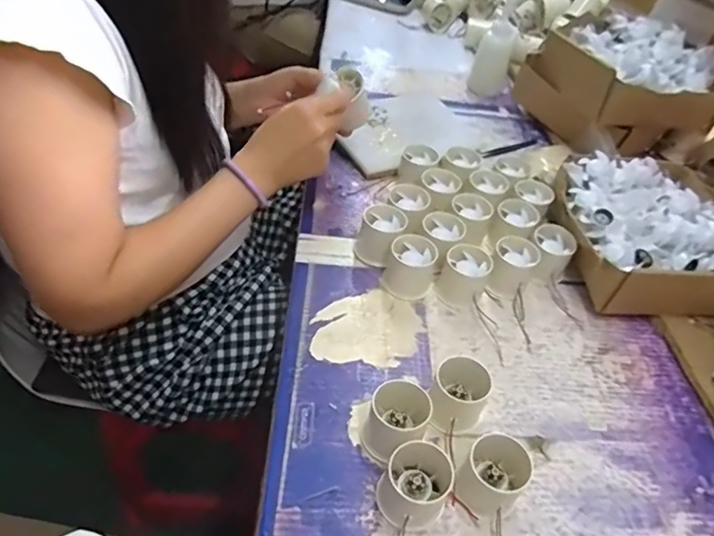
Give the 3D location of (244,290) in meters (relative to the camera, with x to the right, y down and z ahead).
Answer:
(-0.142, 0.032, 0.670)

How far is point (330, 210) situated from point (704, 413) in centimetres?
48.0

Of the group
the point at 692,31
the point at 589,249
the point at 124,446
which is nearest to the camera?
the point at 589,249

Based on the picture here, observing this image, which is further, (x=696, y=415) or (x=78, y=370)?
(x=78, y=370)

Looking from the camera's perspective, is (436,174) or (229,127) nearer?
(436,174)

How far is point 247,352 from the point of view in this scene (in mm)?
648

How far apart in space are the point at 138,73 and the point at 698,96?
2.306 feet

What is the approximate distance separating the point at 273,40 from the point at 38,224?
3.867ft

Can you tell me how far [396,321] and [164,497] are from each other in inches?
27.57

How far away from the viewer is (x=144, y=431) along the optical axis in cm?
96.8

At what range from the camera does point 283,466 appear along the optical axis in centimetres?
42.2

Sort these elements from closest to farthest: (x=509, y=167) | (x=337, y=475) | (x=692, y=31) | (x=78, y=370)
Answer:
1. (x=337, y=475)
2. (x=78, y=370)
3. (x=509, y=167)
4. (x=692, y=31)

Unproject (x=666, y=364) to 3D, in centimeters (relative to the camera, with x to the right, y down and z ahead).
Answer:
(34.2, 10.7, 54.0)

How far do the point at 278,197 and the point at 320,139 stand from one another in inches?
9.37

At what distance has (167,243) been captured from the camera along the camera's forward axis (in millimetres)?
540

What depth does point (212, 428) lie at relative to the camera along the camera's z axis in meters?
1.006

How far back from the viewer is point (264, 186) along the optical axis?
0.595 meters

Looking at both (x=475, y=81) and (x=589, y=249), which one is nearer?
(x=589, y=249)

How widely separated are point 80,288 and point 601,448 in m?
0.503

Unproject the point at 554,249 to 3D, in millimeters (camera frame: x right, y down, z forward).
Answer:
(235, -20, 603)

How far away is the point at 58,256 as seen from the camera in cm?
46.1

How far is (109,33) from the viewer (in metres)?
0.452

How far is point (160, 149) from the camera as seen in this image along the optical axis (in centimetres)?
54.2
